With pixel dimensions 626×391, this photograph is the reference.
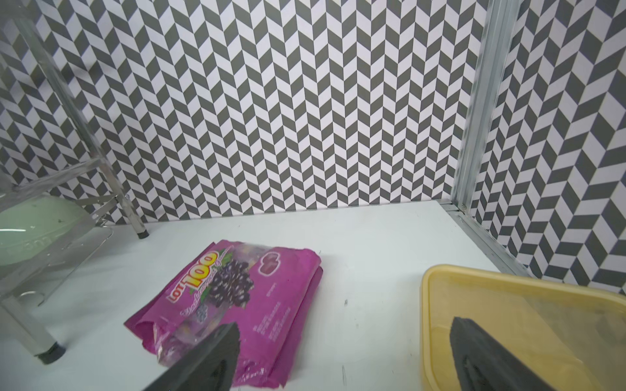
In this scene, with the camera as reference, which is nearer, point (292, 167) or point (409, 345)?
point (409, 345)

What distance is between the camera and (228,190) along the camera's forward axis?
475 millimetres

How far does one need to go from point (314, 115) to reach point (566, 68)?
0.359 metres

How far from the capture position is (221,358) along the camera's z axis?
3.39 inches

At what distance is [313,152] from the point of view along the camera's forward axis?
0.446 metres

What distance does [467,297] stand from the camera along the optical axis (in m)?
0.206

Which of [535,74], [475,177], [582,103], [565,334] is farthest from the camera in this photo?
[475,177]

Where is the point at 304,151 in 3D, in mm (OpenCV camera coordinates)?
(-38, -97, 444)

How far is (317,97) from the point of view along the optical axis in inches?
16.03

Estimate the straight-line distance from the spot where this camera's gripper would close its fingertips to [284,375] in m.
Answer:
0.140

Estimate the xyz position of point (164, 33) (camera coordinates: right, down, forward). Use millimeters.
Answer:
(-262, -258, 359)

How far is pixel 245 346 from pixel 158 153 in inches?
16.66

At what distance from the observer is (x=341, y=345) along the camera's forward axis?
0.227 metres

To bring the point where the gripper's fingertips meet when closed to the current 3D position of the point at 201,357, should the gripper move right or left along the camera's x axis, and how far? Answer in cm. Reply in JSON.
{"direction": "left", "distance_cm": 4.7}

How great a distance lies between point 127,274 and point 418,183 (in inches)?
21.63

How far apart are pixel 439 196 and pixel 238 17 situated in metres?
0.500

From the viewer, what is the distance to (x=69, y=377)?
0.217 m

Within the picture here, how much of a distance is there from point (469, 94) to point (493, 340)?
0.470m

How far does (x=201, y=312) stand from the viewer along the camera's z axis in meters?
0.215

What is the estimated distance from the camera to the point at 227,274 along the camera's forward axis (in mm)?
247

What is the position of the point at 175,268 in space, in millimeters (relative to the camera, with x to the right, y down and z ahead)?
(-232, 98, 342)

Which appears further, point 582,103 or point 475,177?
point 475,177

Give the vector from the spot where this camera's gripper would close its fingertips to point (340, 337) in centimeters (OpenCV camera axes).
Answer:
(1.3, 8.4, 14.0)

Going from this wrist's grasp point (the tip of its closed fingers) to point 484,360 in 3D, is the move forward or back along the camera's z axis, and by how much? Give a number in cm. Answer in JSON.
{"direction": "back", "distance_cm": 2.8}

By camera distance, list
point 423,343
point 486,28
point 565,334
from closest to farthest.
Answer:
point 423,343 → point 565,334 → point 486,28

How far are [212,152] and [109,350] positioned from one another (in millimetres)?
317
